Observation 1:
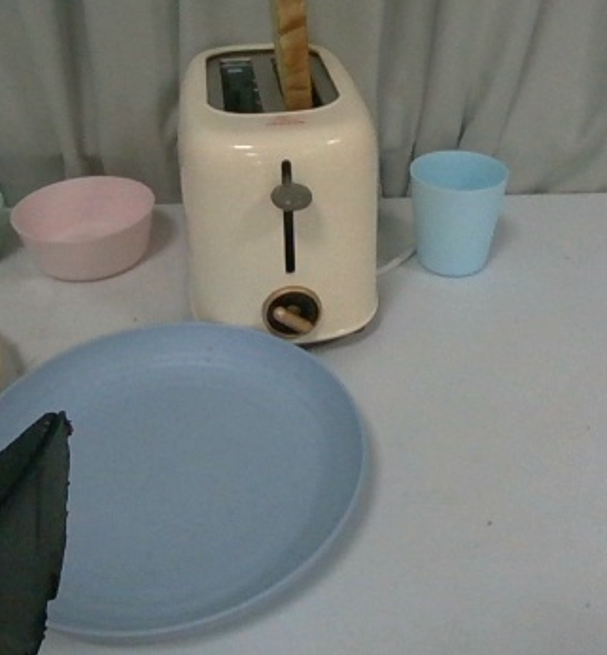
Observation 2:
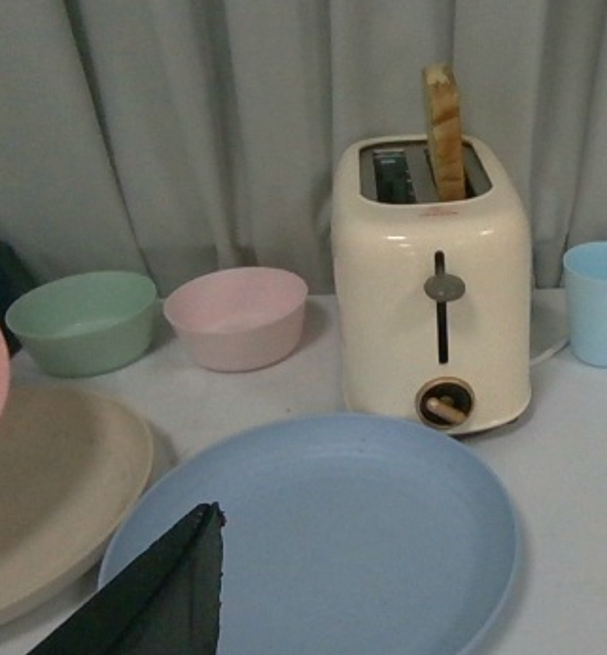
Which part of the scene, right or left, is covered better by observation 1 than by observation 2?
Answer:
right
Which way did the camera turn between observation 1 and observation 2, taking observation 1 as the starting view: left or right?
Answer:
left
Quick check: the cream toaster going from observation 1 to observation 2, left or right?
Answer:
right
